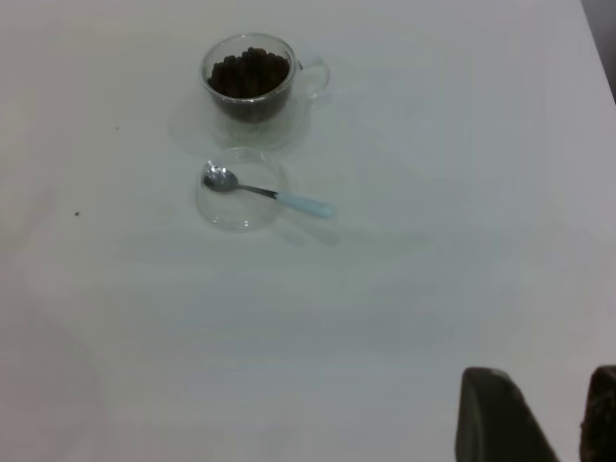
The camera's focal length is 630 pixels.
Is the surface at <285, 357> at less than 0.2 m from the camera? Return a boolean.
Answer: False
From this vantage point, how far off is the surface at <370, 338>, in m? Round it.
Answer: 0.50
What is the direct line distance between the surface at <370, 338> and the surface at <493, 110>, in m? Round it.
Answer: 0.27
Could you work out the distance between the surface at <592, 83> and the surface at <8, 398>, in m? Round it.
Answer: 0.60
From the camera, how far is the surface at <232, 133>, in m? Round it.
Answer: 0.62
distance the surface at <285, 357> and the surface at <232, 133>
Answer in m. Round it.
Answer: 0.24
Checking: how far is the surface at <361, 337> from my camera right now, in m? Round it.
Answer: 0.50
How far does the camera sit from the surface at <8, 398>, in m? Round it.
Answer: 0.48
